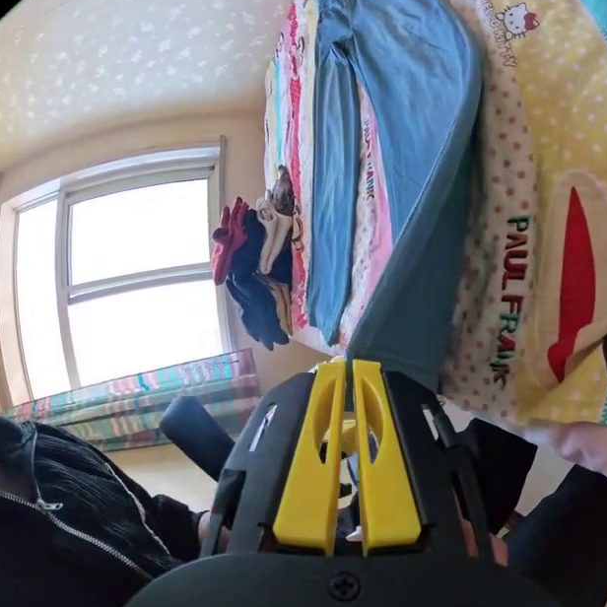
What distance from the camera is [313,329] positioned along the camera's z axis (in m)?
0.791

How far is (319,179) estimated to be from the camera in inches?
25.96

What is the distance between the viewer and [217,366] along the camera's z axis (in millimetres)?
1702

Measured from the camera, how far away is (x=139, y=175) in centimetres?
182.8

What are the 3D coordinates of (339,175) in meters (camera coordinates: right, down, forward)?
(0.067, -0.270, 0.556)

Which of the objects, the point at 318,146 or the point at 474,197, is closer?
the point at 474,197

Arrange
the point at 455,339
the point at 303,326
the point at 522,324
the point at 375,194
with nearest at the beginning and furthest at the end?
the point at 522,324, the point at 455,339, the point at 375,194, the point at 303,326

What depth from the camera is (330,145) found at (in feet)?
1.938

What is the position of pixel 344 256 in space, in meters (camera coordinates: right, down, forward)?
(0.080, -0.095, 0.549)

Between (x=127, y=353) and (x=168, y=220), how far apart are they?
39.39 inches

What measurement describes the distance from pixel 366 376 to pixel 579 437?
0.607 feet

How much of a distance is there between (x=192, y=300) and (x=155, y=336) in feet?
1.256

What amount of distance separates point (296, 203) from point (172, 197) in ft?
4.794

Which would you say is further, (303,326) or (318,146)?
(303,326)

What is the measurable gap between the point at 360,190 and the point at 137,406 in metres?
1.710

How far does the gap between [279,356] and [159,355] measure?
2.947ft

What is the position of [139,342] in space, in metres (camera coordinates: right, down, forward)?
(-1.217, 0.221, 1.849)

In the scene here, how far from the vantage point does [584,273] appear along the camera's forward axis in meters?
0.127

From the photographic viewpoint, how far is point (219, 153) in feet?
5.798

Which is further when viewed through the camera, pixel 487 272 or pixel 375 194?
pixel 375 194

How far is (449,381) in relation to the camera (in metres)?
0.244

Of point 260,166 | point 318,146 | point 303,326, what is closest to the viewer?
point 318,146

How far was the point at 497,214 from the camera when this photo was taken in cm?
20.1
